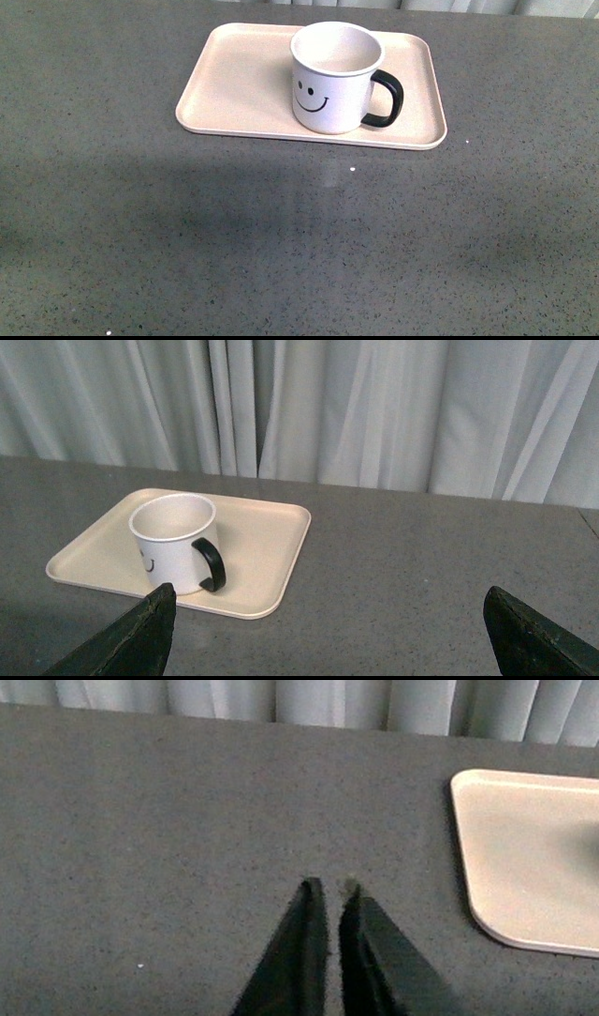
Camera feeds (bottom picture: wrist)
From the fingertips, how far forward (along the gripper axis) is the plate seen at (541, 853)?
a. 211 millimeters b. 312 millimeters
b
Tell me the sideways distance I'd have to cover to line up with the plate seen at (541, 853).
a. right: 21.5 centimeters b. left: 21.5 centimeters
a
